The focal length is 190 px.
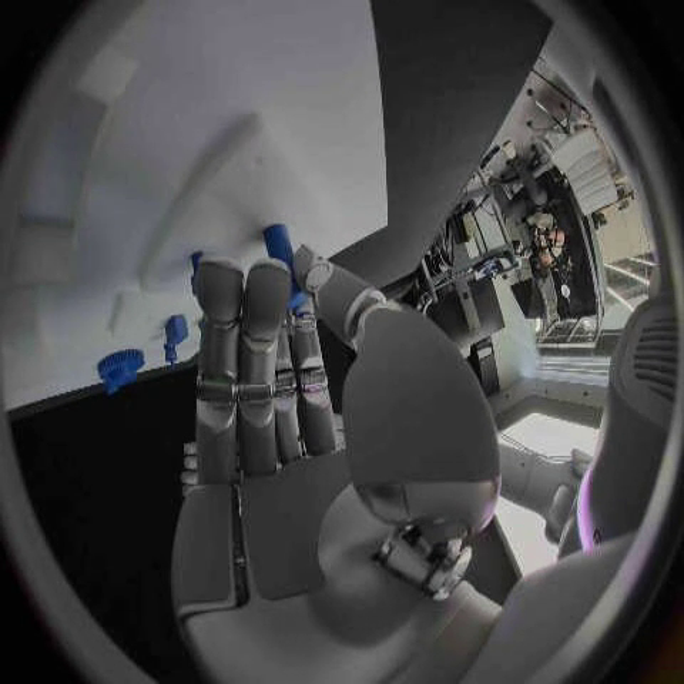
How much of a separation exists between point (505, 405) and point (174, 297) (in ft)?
11.556

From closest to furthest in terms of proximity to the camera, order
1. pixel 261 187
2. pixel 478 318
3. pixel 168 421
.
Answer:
pixel 261 187
pixel 168 421
pixel 478 318

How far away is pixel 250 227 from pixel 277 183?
3.0 cm

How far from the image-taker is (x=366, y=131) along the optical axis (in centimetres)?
7.5

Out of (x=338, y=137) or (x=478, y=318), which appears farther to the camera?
(x=478, y=318)

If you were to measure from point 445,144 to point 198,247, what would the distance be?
0.576ft

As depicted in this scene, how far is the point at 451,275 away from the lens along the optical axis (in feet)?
3.314

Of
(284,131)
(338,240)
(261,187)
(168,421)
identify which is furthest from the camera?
(168,421)

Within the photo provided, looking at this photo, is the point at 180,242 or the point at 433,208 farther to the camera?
the point at 433,208

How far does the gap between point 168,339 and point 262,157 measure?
149mm

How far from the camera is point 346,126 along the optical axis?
6.9 centimetres

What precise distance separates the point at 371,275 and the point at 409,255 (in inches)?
3.42

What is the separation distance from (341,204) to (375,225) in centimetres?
6.8

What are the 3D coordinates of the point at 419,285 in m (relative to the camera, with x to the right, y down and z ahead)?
(0.630, -0.334, 1.341)

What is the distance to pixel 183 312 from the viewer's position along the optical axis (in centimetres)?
14.0

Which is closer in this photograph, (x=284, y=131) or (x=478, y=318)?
(x=284, y=131)

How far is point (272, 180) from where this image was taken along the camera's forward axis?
0.080 meters

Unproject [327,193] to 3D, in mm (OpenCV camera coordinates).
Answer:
(-6, -76, 109)

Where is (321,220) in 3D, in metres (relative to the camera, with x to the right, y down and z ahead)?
(-0.011, -0.074, 0.135)

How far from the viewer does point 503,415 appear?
2.108 metres

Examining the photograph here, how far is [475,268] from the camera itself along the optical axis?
1022mm

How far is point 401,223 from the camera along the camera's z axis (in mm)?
206

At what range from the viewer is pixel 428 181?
14.0 cm
